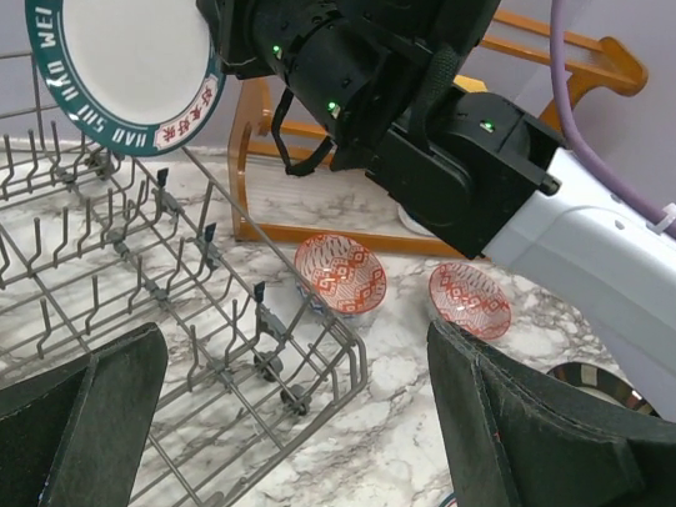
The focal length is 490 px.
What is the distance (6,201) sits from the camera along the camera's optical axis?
539 mm

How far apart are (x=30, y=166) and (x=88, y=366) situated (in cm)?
60.7

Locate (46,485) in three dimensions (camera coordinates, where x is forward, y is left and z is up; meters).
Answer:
(0.080, 0.050, -0.040)

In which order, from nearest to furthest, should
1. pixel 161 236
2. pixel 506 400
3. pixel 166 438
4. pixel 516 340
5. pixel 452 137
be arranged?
1. pixel 506 400
2. pixel 452 137
3. pixel 166 438
4. pixel 161 236
5. pixel 516 340

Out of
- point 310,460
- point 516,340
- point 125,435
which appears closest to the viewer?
point 125,435

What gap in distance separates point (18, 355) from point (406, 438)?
1.340ft

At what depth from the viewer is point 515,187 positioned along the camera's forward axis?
0.777 ft

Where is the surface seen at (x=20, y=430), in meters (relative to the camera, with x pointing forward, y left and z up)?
(0.073, 0.050, -0.028)

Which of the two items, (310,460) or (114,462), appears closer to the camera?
(114,462)

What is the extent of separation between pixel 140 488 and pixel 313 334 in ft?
0.821

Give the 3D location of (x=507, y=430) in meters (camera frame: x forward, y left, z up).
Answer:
(0.088, -0.031, -0.032)

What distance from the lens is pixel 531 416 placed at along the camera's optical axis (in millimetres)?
78

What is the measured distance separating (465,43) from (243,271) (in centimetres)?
43.3

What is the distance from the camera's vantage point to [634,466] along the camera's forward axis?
0.053 m

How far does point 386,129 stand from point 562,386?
0.193 meters

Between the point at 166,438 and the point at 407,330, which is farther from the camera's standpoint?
the point at 407,330

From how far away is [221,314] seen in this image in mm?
517

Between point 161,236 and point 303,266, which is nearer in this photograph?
point 161,236

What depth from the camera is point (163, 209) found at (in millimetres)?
542

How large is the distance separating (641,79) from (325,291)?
0.496 metres

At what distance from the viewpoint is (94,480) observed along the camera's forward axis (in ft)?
0.319

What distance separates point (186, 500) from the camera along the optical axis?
42.5 cm

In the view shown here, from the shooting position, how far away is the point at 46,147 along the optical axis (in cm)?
62.0
